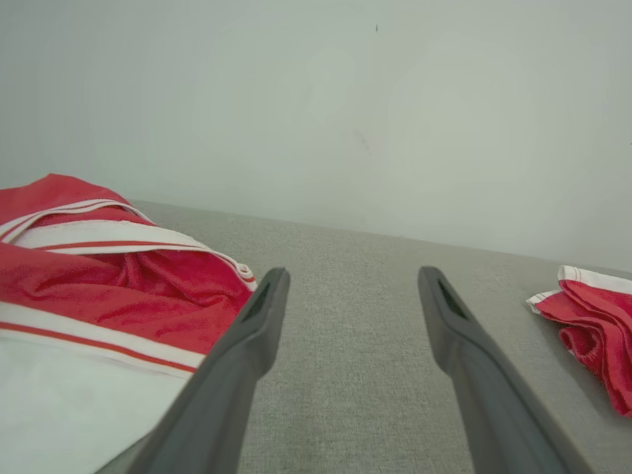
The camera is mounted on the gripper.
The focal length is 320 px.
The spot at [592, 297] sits 273 mm from the camera.
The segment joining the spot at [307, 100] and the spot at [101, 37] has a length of 297 mm.
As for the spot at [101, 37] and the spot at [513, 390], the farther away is the spot at [101, 37].
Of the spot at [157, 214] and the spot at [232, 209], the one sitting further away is the spot at [232, 209].
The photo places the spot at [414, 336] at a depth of 242 mm.
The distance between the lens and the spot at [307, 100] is 524 mm.
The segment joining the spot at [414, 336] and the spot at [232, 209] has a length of 435 mm.
